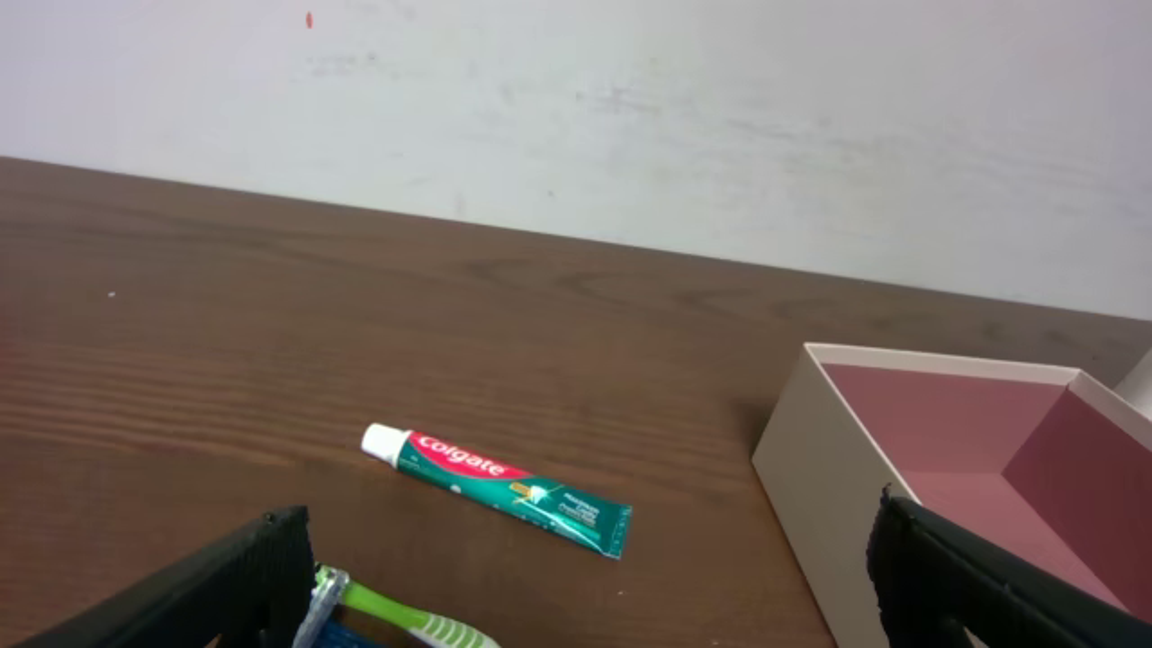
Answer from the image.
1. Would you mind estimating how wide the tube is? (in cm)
2.3 centimetres.
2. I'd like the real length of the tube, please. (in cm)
14.6 centimetres.
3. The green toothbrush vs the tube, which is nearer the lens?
The green toothbrush.
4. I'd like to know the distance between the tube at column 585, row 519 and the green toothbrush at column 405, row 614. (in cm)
9.6 centimetres.
